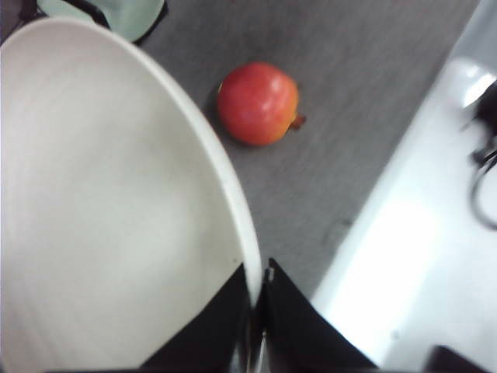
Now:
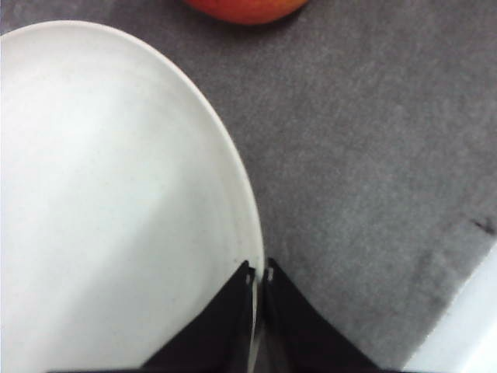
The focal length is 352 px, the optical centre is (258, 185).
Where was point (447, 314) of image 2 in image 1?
[337, 257]
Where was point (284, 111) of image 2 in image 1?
[269, 178]
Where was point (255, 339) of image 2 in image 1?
on the gripper
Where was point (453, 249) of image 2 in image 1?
[337, 232]
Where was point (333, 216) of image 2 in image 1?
[292, 221]
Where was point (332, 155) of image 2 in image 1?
[290, 196]
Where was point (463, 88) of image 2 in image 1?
[337, 170]
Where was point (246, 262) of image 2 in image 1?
on the gripper
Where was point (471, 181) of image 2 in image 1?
[342, 205]
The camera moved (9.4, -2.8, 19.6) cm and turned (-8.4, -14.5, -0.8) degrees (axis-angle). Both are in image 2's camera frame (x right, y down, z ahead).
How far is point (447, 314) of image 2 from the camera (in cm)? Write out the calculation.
Same point in image 1: (337, 257)
Lens distortion: small
With the camera's turn undone = (337, 257) rotated by (8.4, 14.5, 0.8) degrees = (435, 210)
Parallax in y = 210 − 314 = -104 px
Pixels from centre = 210 − 185 = 25 px
Depth = (focal length × move down − pixels from centre × move ahead) / parallax = (352 × (-2.8) − 25 × 19.6) / (-104) = (-985.6 − 490) / (-104) = -1475.6 / (-104) = 14.2 cm
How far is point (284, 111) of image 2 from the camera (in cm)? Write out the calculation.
Same point in image 1: (269, 178)
Lens distortion: small
With the camera's turn undone = (269, 178) rotated by (8.4, 14.5, 0.8) degrees = (362, 125)
Parallax in x = 362 − 284 = 78 px
Pixels from centre = 362 − 258 = 104 px
Depth = (focal length × move right − pixels from centre × move ahead) / parallax = (352 × 9.4 − 104 × 19.6) / 78 = (3308.8 − 2038.4) / 78 = 1270.4 / 78 = 16.3 cm
